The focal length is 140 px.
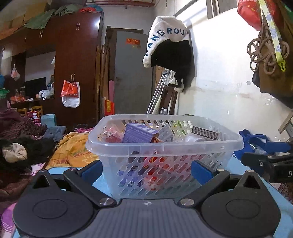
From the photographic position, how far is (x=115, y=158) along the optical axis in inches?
7.66

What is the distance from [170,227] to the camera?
0.05 m

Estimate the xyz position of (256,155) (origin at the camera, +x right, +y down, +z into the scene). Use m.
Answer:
(0.139, 0.032, 0.130)

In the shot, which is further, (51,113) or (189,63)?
(51,113)

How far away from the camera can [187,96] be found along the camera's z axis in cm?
139.4

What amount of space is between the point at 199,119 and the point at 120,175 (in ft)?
0.86

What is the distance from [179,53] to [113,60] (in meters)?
1.61

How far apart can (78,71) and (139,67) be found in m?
1.14

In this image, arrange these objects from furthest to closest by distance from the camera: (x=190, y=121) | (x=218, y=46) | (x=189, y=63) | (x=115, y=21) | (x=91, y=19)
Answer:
(x=115, y=21) → (x=91, y=19) → (x=189, y=63) → (x=218, y=46) → (x=190, y=121)

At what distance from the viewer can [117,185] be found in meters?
0.22

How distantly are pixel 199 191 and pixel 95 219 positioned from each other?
0.189 feet

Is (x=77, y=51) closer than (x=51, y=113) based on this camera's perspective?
Yes

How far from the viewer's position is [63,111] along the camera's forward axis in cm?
204.7

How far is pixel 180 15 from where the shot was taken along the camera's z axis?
4.084 feet

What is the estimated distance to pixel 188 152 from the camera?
18.8 cm

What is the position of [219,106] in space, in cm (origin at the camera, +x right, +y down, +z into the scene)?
(55.1, -17.8, 91.9)

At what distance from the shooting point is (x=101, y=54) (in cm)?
219.2

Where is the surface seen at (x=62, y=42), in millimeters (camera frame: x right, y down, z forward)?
(-1446, -1505, 1656)

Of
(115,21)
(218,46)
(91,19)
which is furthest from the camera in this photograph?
(115,21)

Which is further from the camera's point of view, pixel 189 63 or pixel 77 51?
pixel 77 51

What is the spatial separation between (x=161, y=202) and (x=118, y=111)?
2656 mm

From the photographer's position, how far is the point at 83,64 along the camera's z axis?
192.0 centimetres

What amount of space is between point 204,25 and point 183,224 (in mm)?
1409
